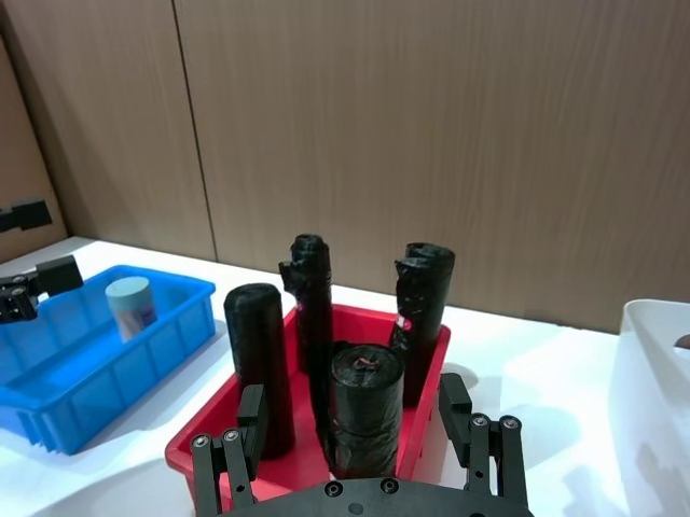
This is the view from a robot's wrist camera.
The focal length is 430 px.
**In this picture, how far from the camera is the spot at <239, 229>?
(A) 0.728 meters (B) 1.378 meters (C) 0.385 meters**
(A) 0.728 meters

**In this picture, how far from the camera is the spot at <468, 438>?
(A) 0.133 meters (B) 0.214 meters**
(A) 0.133 meters

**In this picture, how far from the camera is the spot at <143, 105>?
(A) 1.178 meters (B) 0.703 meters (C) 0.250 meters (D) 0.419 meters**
(B) 0.703 meters

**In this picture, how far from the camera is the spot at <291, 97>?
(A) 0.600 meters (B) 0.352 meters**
(A) 0.600 meters

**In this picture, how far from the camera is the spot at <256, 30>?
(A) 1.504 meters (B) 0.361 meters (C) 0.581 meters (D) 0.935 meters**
(C) 0.581 meters

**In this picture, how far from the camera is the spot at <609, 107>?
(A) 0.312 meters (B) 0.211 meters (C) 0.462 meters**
(C) 0.462 meters

